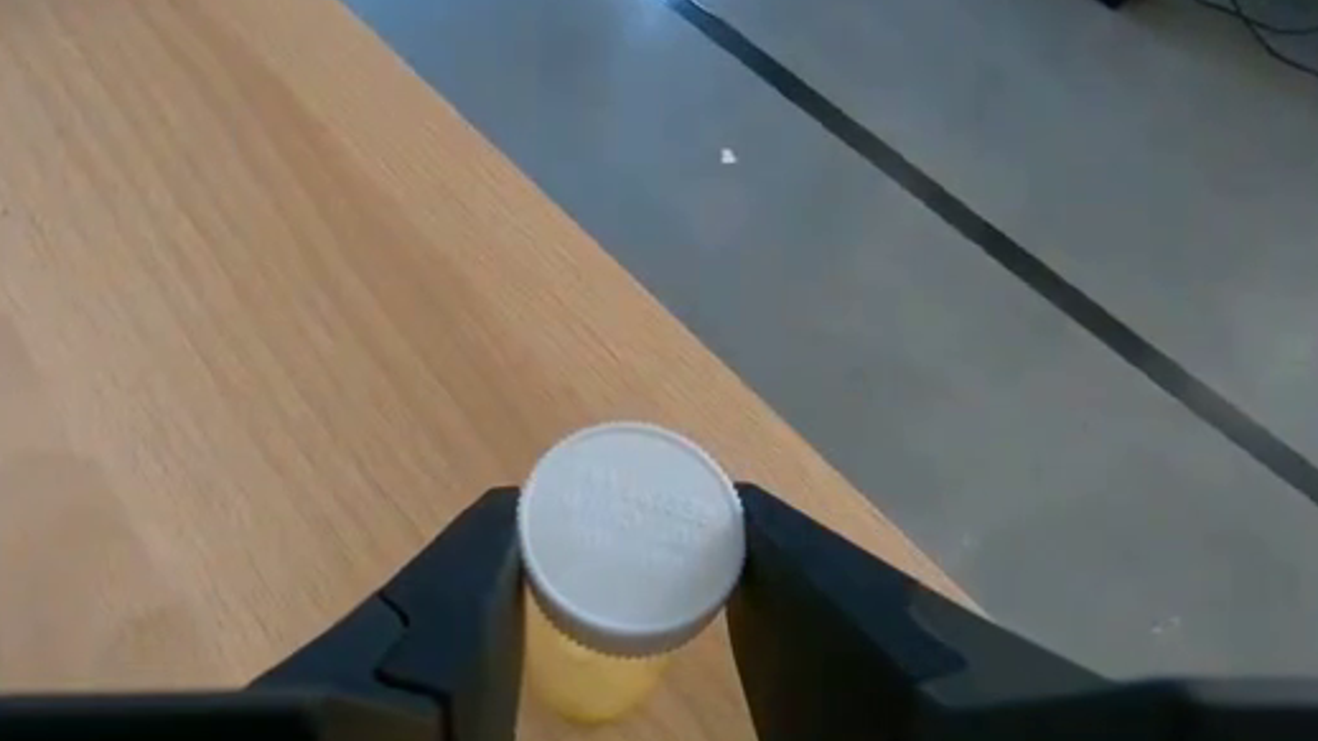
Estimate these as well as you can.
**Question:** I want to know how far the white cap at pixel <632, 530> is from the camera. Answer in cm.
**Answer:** about 9.3 cm

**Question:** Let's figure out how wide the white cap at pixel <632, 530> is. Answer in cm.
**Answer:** about 2.5 cm

